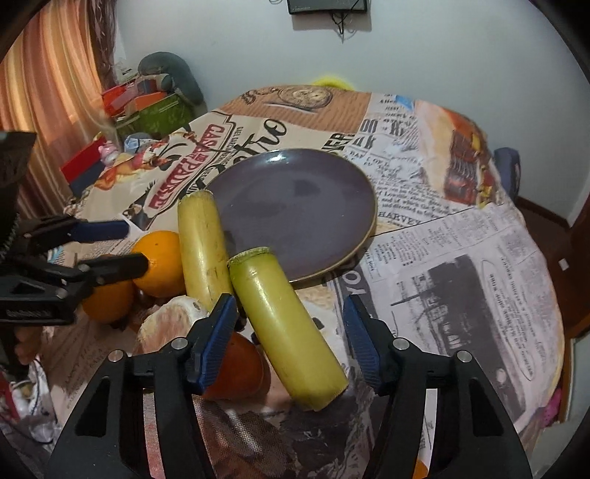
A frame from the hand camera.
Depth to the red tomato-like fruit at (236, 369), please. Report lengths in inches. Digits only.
4.3

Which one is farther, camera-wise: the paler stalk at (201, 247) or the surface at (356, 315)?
paler stalk at (201, 247)

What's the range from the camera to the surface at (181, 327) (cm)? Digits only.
10.6

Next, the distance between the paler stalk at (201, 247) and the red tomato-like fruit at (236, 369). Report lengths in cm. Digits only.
8.8

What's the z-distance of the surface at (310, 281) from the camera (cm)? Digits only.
18.3

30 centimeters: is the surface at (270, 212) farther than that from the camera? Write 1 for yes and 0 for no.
0

